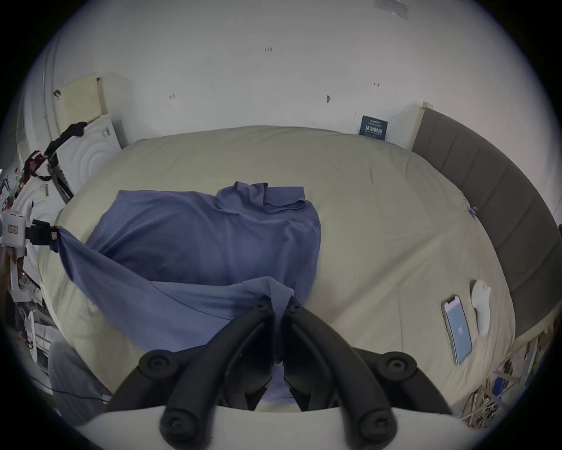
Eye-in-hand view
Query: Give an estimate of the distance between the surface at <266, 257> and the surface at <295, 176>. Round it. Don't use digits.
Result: Ten inches.
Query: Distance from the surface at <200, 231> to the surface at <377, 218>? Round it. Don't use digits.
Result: Fifteen inches.
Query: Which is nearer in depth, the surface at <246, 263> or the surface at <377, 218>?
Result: The surface at <246, 263>.
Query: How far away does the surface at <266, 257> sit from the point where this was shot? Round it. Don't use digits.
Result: Ten inches.
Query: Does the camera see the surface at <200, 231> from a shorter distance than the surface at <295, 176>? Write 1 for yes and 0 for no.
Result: 1
